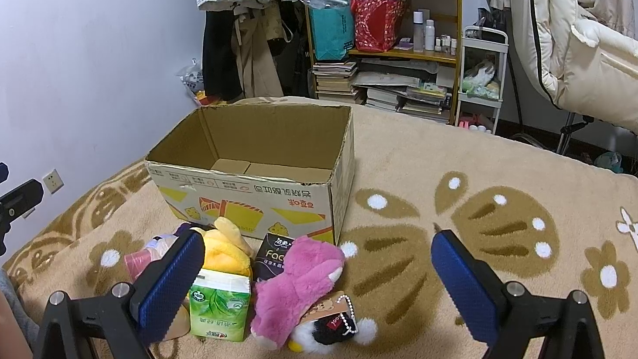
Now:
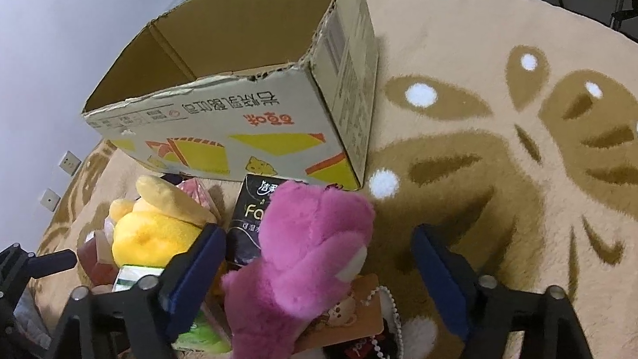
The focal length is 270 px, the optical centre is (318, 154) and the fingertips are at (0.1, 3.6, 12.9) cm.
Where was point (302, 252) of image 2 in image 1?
[312, 266]
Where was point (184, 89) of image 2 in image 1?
[262, 179]
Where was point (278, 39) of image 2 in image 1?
[291, 151]
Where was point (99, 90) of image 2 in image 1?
[158, 148]
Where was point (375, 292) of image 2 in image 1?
[342, 297]
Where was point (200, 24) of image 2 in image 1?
[240, 124]
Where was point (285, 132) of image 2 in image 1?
[306, 211]
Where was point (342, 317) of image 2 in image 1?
[325, 307]
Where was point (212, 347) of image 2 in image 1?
[235, 332]
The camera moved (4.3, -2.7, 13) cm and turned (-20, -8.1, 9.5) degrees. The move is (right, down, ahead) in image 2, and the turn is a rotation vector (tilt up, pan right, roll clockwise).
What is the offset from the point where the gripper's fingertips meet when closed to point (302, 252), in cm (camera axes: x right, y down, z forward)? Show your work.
In image 1: (312, 266)
Lens distortion: too large to triangulate
Depth: about 10.5 cm
Right of the camera: about -0.6 cm
Down from the camera: about 4.0 cm
From the fingertips = (right, down, depth) - fingertips = (-0.6, 4.0, 10.5) - (0.1, 3.6, 12.9) = (-0.7, 0.4, -2.4) cm
Would closing now pinch that exact spot? yes
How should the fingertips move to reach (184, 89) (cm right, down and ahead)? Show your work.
In image 1: (262, 179)
Lens distortion: too large to triangulate
Depth: about 11.2 cm
Right of the camera: about -6.2 cm
Down from the camera: about -3.0 cm
From the fingertips = (right, down, depth) - fingertips = (-6.2, -3.0, 11.2) - (0.1, 3.6, 12.9) = (-6.3, -6.6, -1.7) cm
Would closing now pinch that exact spot? no
